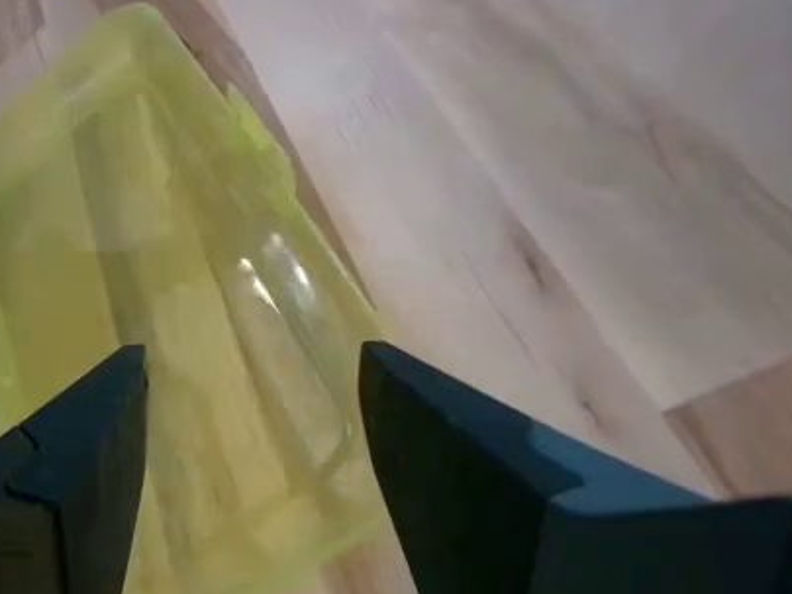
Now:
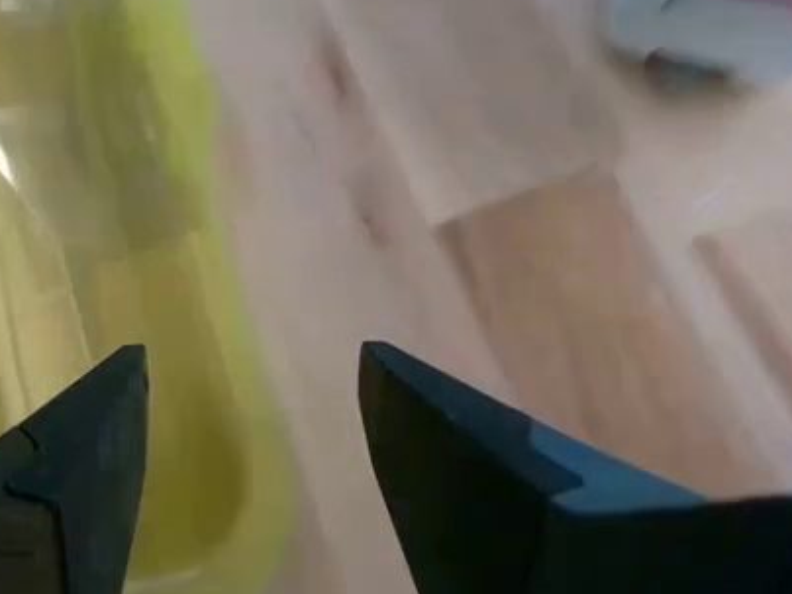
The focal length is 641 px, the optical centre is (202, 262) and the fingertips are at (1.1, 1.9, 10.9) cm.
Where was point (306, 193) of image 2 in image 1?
[520, 381]
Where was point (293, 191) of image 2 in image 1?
[506, 380]
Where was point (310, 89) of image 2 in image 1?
[506, 280]
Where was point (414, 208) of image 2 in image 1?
[637, 389]
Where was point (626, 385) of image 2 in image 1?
out of view
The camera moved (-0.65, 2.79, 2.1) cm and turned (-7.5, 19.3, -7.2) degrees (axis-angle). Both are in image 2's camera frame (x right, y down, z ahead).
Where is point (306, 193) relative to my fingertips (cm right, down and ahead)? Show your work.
Match in image 1: (520, 381)
Lens distortion: small
With the camera's turn undone = (520, 381) rotated by (7.5, -19.3, 7.2) degrees = (269, 310)
Shift in y = 310 − 193 = 117 px
Pixels from centre = 310 − 262 = 48 px
Depth = (focal length × move down − pixels from centre × move ahead) / shift = (641 × 2.79 − 48 × 2.1) / 117 = (1788.39 − 100.8) / 117 = 1687.59 / 117 = 14.4 cm
Right of the camera = (x − centre x) × depth / focal length = (306 − 202) × 14.4 / 641 = 2.3 cm
Down from the camera = (y − centre y) × depth / focal length = (193 − 262) × 14.4 / 641 = -1.6 cm
From the fingertips = (right, down, depth) − fingertips = (2.3, -1.6, 14.4) − (1.1, 1.9, 10.9) = (1.2, -3.5, 3.5) cm
If I closed now, would that point be between the fingertips? no
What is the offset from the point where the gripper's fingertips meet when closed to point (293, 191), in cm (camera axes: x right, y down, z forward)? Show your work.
Match in image 1: (506, 380)
Lens distortion: small
With the camera's turn undone = (506, 380) rotated by (7.5, -19.3, 7.2) degrees = (258, 308)
Shift in y = 308 − 191 = 117 px
Pixels from centre = 308 − 262 = 46 px
Depth = (focal length × move down − pixels from centre × move ahead) / shift = (641 × 2.79 − 46 × 2.1) / 117 = (1788.39 − 96.6) / 117 = 1691.79 / 117 = 14.5 cm
Right of the camera = (x − centre x) × depth / focal length = (293 − 202) × 14.5 / 641 = 2.1 cm
Down from the camera = (y − centre y) × depth / focal length = (191 − 262) × 14.5 / 641 = -1.6 cm
From the fingertips = (right, down, depth) − fingertips = (2.1, -1.6, 14.5) − (1.1, 1.9, 10.9) = (1.0, -3.5, 3.6) cm
If I closed now, would that point be between the fingertips? no
